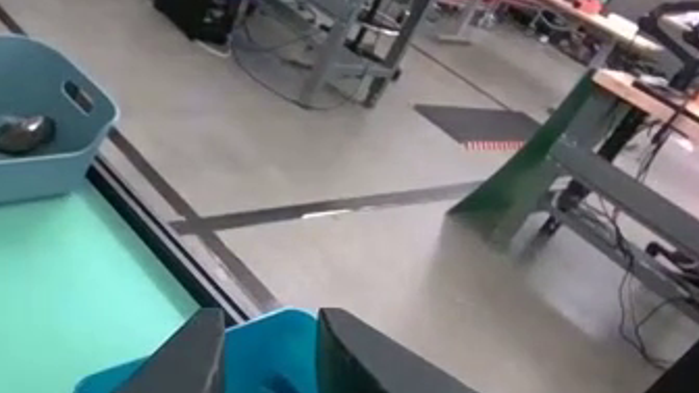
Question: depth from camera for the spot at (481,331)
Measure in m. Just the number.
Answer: 2.409

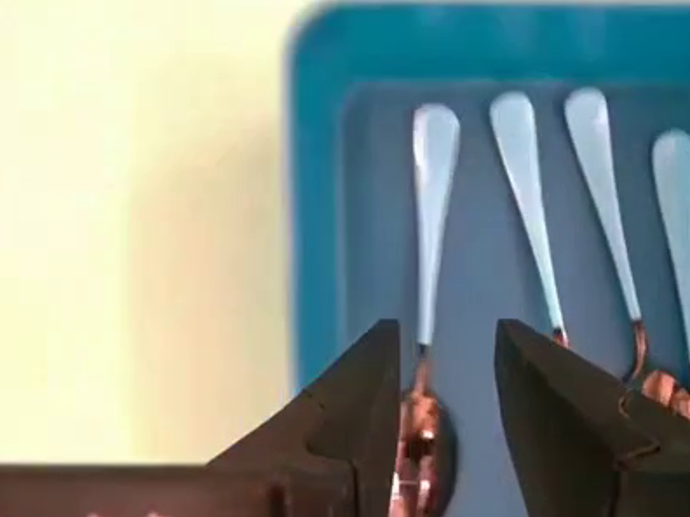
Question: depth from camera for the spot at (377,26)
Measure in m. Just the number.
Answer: 0.182

